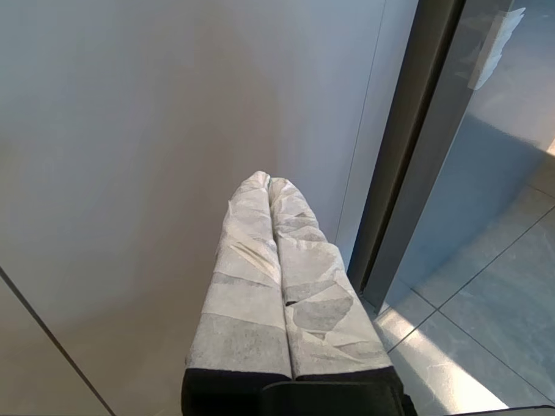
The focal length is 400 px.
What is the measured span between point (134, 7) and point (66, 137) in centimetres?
10.4

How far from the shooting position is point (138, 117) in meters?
0.312

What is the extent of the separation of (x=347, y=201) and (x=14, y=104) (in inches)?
20.43

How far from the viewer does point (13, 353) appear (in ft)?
1.195

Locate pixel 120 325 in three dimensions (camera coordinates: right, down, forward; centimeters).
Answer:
(-18.7, 14.0, 45.3)

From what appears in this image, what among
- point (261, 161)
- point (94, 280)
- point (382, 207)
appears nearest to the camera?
point (94, 280)

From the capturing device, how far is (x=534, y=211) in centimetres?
122.0

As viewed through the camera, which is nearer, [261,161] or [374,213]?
[261,161]

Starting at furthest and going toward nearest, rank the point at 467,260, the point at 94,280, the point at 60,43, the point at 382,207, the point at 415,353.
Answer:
the point at 467,260
the point at 415,353
the point at 382,207
the point at 94,280
the point at 60,43

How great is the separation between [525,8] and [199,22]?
38.8 cm

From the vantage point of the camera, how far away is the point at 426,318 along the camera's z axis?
965 mm

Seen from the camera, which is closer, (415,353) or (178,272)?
(178,272)

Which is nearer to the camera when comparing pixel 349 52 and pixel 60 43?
pixel 60 43

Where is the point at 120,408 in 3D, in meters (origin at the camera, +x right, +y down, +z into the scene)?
(-0.236, 0.301, 0.571)

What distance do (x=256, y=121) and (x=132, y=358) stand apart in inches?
13.86

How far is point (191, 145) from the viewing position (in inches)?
14.54

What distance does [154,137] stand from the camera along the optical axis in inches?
13.16

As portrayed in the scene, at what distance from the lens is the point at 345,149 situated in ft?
1.876

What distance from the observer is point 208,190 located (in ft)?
1.387

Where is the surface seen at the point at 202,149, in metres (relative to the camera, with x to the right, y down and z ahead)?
(-0.074, -0.056, 0.381)

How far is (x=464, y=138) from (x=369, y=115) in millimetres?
153

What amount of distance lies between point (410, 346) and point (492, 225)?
0.471 metres

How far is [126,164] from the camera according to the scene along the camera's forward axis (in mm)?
330
